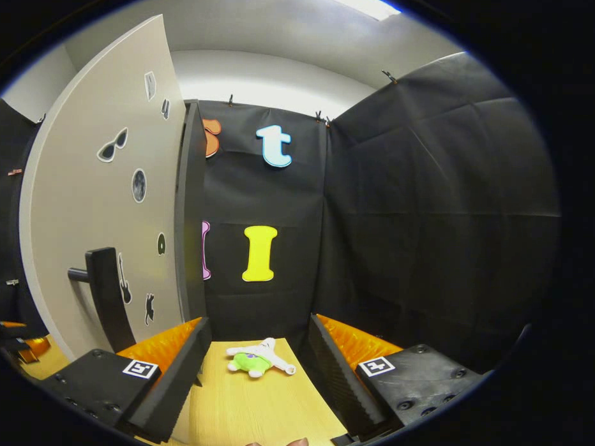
The depth of the spot at (296, 235) minus the depth of the spot at (322, 352) comes out to thirty-nine inches.
The depth of the spot at (341, 306) minus the depth of the spot at (156, 272) comes out to twenty-eight inches.
The depth of the spot at (214, 124) minus the depth of the spot at (338, 362) comes out to thirty inches.
Measured point to point, the spot at (214, 124) and the spot at (322, 352) are forty-three inches apart.
The distance between the lens and the spot at (382, 325) is twenty-seven inches.
The vector from the spot at (156, 272) to the spot at (382, 325) has a length of thirty-two inches.
Going straight from the spot at (338, 362) to the spot at (296, 235) covers forty inches.
